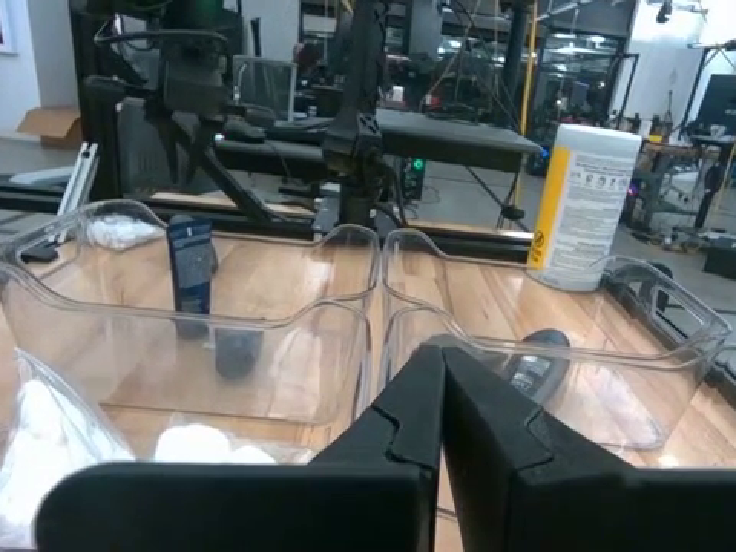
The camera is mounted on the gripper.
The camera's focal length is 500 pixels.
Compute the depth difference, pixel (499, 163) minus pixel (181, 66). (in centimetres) Roughly 60.1 cm.
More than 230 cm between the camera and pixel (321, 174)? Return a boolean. False
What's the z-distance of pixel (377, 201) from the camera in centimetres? It's roughly 75.9 cm from the lens.
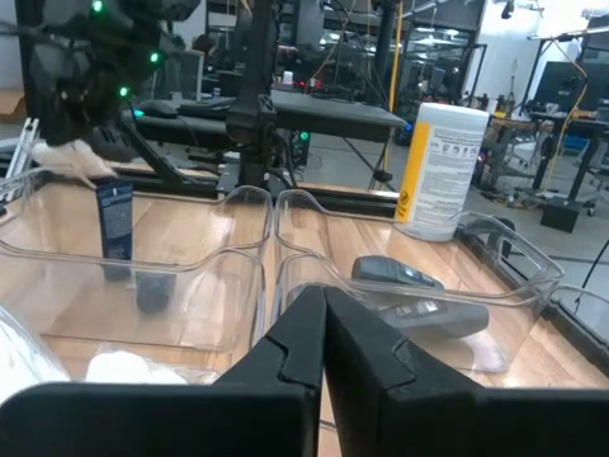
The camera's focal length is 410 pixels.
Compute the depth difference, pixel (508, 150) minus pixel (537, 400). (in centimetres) Roughly 472.8 cm.
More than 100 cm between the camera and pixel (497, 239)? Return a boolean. False
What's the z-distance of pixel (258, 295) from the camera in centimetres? It's roughly 34.6 cm from the lens.
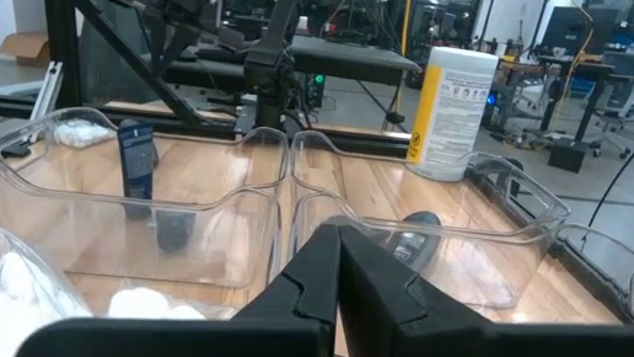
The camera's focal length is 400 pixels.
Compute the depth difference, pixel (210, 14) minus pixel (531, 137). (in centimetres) Roughly -427.9 cm.
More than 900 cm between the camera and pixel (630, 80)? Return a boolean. False
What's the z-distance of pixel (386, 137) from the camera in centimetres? It's roughly 85.3 cm from the lens.
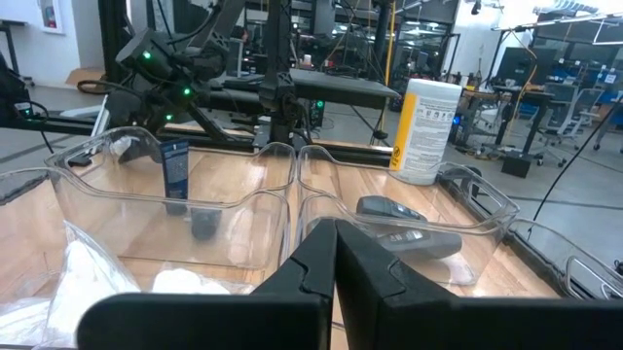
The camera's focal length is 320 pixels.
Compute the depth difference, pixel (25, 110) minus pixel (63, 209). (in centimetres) Roughly 38.9 cm.
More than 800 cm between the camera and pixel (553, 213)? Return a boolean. False
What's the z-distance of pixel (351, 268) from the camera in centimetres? It's roughly 7.9 cm from the lens.
